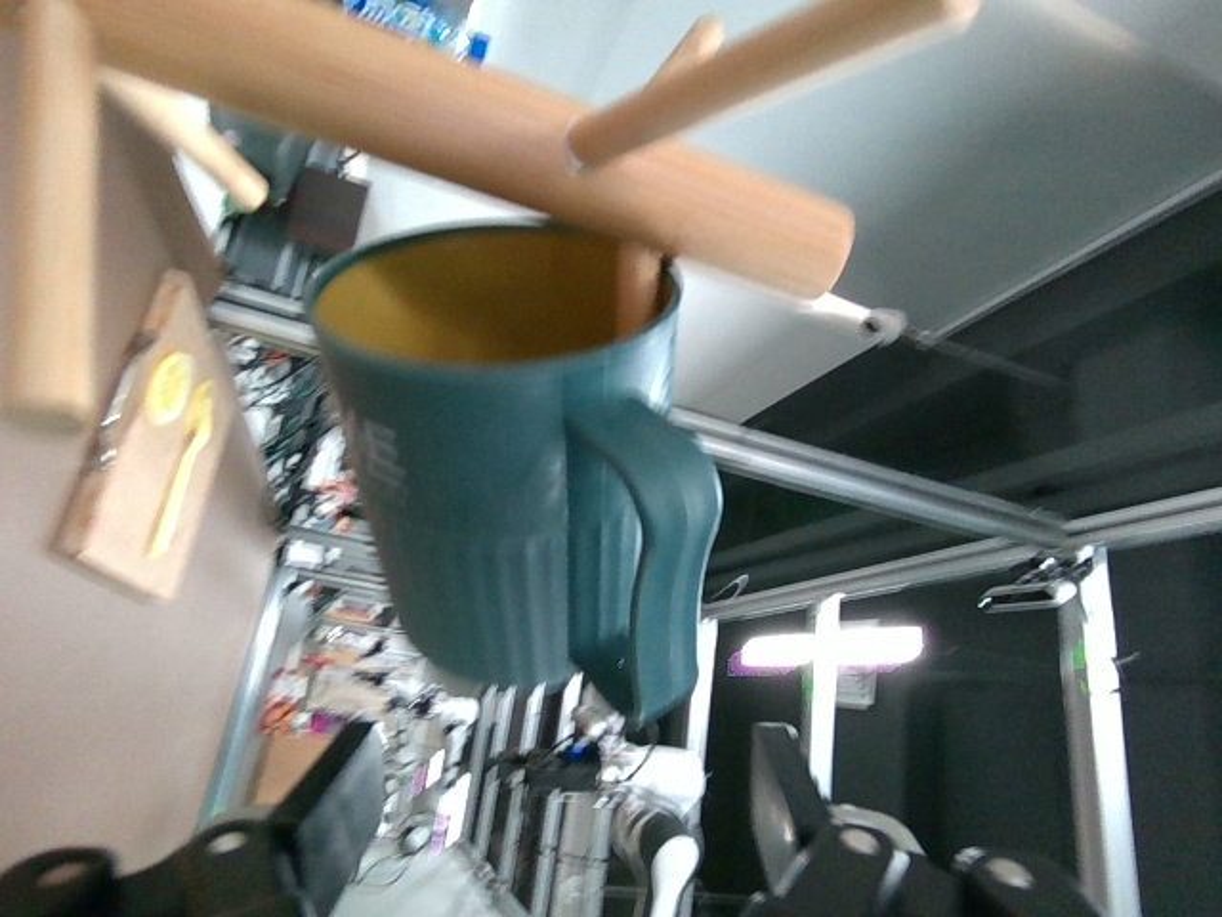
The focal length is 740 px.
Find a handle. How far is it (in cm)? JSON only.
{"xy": [642, 673], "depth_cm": 15.7}
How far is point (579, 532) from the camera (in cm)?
16.3
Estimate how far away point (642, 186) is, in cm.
15.4
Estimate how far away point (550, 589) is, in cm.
17.2
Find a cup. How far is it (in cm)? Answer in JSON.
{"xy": [541, 511], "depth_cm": 15.9}
